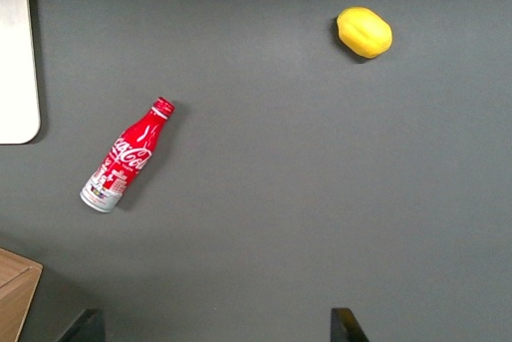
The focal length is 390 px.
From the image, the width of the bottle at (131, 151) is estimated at 5 cm.
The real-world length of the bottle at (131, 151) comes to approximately 18 cm.
